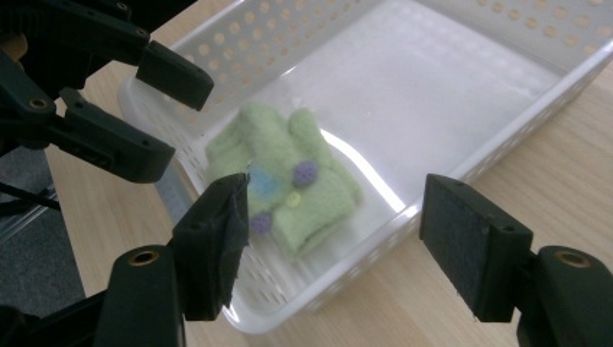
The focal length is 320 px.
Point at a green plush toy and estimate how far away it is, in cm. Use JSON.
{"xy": [302, 193], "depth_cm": 20.9}
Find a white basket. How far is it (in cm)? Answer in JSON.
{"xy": [431, 78], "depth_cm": 26.8}
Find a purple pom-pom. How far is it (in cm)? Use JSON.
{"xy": [305, 169], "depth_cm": 20.5}
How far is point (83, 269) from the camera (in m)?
0.27
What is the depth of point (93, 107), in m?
0.12
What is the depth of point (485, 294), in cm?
7.2
